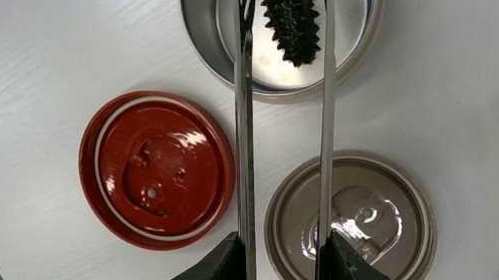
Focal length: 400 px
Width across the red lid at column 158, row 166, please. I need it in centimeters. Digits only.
11.9

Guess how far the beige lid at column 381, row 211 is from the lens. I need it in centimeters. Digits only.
27.3

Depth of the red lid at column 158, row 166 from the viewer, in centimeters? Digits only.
29.4

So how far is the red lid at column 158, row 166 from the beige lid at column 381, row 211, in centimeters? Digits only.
16.6

